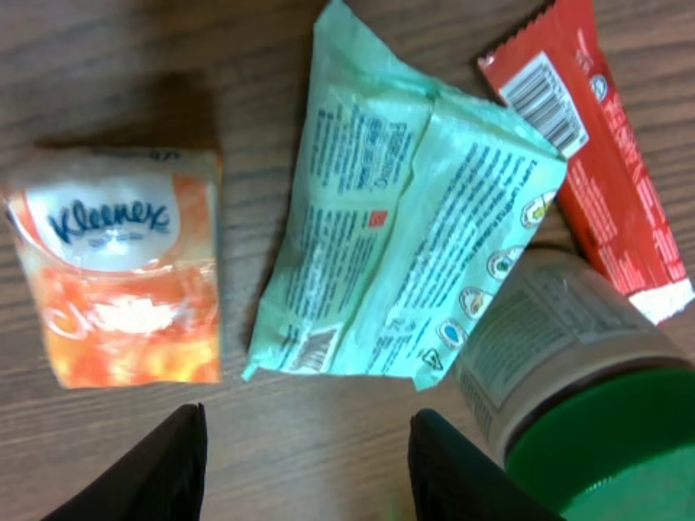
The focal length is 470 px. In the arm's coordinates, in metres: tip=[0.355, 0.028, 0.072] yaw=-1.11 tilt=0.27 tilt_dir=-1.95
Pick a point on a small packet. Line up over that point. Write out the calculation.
Small packet: pixel (110, 209)
Where the gripper would land: (274, 248)
Offset right in the picture ~ -0.041 m
Offset up in the picture ~ 0.026 m
Picture right, in the arm's axes = (cos(yaw), sin(yaw)) = (cos(-1.11), sin(-1.11)) = (0.445, -0.896)
Picture up, in the arm's axes = (-sin(yaw), cos(yaw)) = (0.896, 0.445)
Move = offset right * picture right + offset up * picture up = -0.041 * (0.445, -0.896) + 0.026 * (0.896, 0.445) = (0.005, 0.048) m
Goal = tip + move = (0.355, 0.028) + (0.005, 0.048) = (0.360, 0.076) m
Length of the move = sqrt(0.005**2 + 0.048**2) = 0.048 m
Lined up already (within 0.02 m)? 0.048 >= 0.02, so no
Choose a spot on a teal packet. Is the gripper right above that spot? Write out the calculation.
Teal packet: pixel (429, 172)
Where the gripper would land: (274, 248)
Offset right in the picture ~ 0.042 m
Offset up in the picture ~ 0.030 m
Picture right, in the arm's axes = (cos(yaw), sin(yaw)) = (cos(-1.11), sin(-1.11)) = (0.445, -0.896)
Picture up, in the arm's axes = (-sin(yaw), cos(yaw)) = (0.896, 0.445)
Move = offset right * picture right + offset up * picture up = 0.042 * (0.445, -0.896) + 0.030 * (0.896, 0.445) = (0.046, -0.024) m
Goal = tip + move = (0.355, 0.028) + (0.046, -0.024) = (0.401, 0.004) m
Length of the move = sqrt(0.046**2 + (-0.024)**2) = 0.052 m
Lined up (within 0.02 m)? 0.052 >= 0.02, so no
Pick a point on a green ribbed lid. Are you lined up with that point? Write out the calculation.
Green ribbed lid: pixel (649, 449)
Where the gripper would land: (274, 248)
Offset right in the picture ~ 0.082 m
Offset up in the picture ~ -0.019 m
Picture right, in the arm's axes = (cos(yaw), sin(yaw)) = (cos(-1.11), sin(-1.11)) = (0.445, -0.896)
Picture up, in the arm's axes = (-sin(yaw), cos(yaw)) = (0.896, 0.445)
Move = offset right * picture right + offset up * picture up = 0.082 * (0.445, -0.896) + (-0.019) * (0.896, 0.445) = (0.019, -0.082) m
Goal = tip + move = (0.355, 0.028) + (0.019, -0.082) = (0.374, -0.054) m
Length of the move = sqrt(0.019**2 + (-0.082)**2) = 0.084 m
Lined up (within 0.02 m)? 0.084 >= 0.02, so no
